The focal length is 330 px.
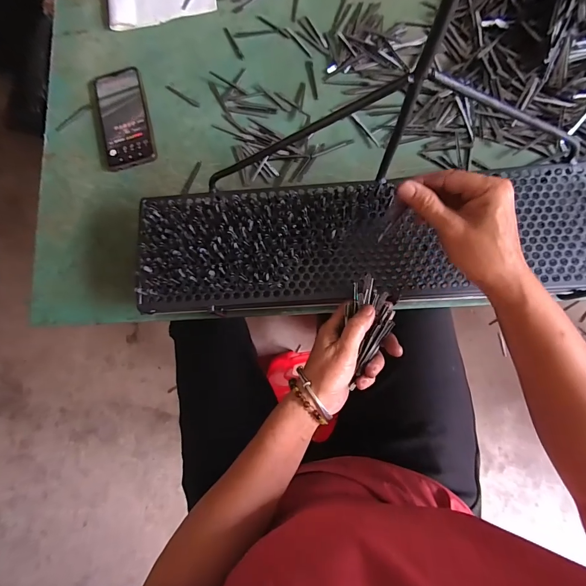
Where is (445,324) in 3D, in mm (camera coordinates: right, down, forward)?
(220, 45, 479)

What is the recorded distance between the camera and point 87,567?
1.007m

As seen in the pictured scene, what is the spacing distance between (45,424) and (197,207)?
3.910ft

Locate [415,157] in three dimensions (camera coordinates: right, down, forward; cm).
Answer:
(17.2, -19.1, 46.7)

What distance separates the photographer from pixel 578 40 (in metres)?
0.434

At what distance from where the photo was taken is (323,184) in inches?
18.60

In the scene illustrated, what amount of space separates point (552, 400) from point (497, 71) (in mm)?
442

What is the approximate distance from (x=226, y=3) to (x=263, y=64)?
5.32 inches

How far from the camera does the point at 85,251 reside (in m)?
0.481

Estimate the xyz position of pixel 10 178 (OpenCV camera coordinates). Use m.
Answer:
(-1.214, -0.492, 1.423)

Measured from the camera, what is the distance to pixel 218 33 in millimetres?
531

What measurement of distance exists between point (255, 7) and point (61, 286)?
1.727 ft

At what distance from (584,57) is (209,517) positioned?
0.701m

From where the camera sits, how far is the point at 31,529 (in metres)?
1.077

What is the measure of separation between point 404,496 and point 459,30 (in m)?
0.634

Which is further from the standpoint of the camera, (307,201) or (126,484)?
(126,484)

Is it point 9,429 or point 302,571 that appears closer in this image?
point 302,571

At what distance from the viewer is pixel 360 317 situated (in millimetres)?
332

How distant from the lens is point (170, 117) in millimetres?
509

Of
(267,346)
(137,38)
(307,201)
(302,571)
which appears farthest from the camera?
(267,346)

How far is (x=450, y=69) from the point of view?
477mm

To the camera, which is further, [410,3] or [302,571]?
[410,3]

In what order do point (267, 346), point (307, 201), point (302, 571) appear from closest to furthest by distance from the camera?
point (302, 571), point (307, 201), point (267, 346)
